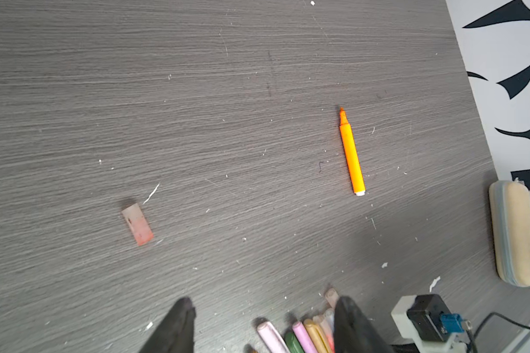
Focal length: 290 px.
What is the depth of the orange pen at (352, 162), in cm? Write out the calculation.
Actual size ~ 12.4 cm
Edge pixels: (340, 107), (360, 195)
Apparent size = sqrt((360 - 340)**2 + (195 - 107)**2) = 90 px
Depth = focal length * actual size / apparent size = 290 * 12.4 / 90 = 40.0 cm
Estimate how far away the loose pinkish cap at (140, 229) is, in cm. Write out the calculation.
Actual size ~ 3.7 cm
Edge pixels: (129, 206), (147, 243)
Apparent size = sqrt((147 - 129)**2 + (243 - 206)**2) = 41 px
Depth = focal length * actual size / apparent size = 290 * 3.7 / 41 = 26.2 cm
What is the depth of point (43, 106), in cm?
27.2
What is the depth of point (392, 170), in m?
0.469
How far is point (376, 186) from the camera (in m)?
0.445
